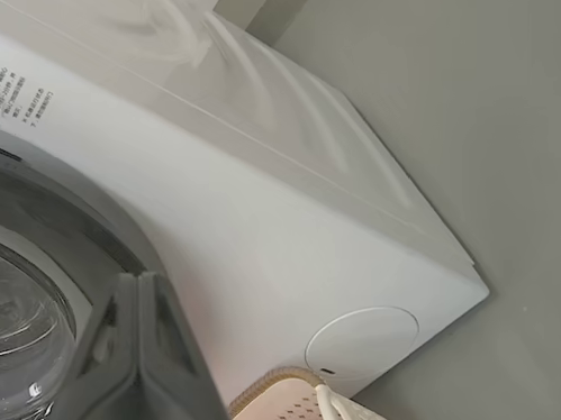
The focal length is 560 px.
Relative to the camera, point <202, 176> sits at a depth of 15 in.
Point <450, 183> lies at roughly 25 in from the camera.
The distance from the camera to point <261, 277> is 18 in.
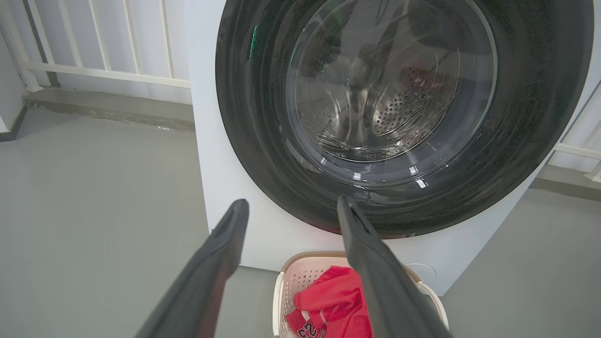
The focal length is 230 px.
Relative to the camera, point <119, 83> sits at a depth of 43 in.
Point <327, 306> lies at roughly 15 in from the camera.
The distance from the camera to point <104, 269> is 20 in.
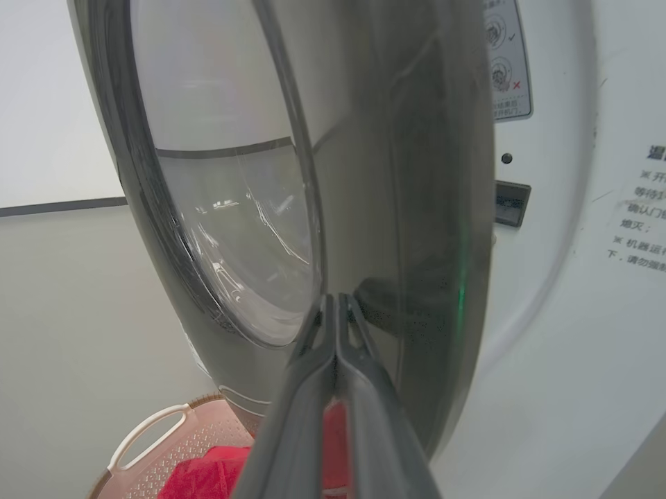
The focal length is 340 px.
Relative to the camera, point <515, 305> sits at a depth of 7 in.
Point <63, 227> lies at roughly 50 in from the camera.
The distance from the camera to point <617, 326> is 5 in.
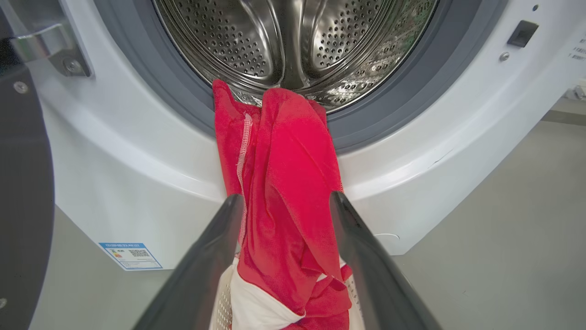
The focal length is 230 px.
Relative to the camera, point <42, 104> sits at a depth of 6 in.
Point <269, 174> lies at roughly 9 in from the camera.
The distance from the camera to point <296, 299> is 12 in.
